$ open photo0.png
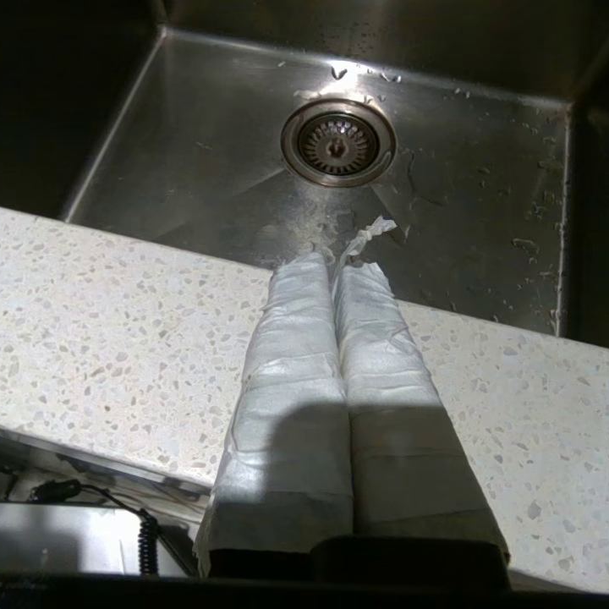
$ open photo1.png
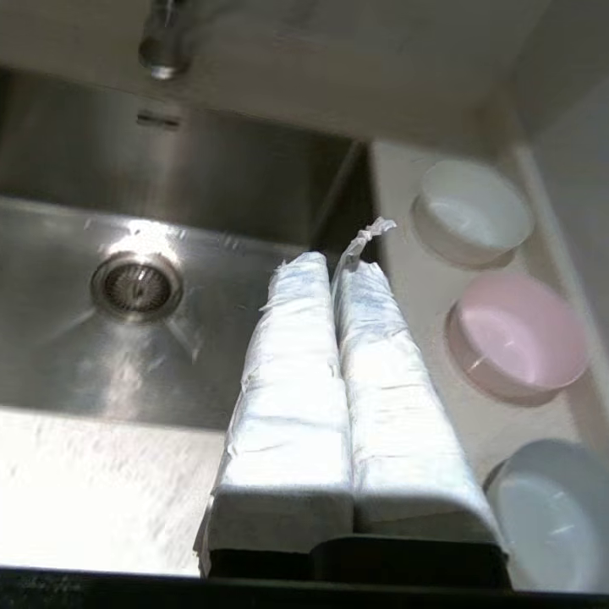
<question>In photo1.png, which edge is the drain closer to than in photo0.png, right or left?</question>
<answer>left</answer>
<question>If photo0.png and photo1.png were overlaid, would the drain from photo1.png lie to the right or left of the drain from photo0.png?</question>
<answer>left</answer>
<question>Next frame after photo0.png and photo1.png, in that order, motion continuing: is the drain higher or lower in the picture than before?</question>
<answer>lower</answer>
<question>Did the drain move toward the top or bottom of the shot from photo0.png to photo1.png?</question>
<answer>bottom</answer>
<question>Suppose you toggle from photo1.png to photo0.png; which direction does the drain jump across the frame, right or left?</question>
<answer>right</answer>
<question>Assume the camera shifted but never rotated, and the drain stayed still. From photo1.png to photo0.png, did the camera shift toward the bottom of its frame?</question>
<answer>yes</answer>
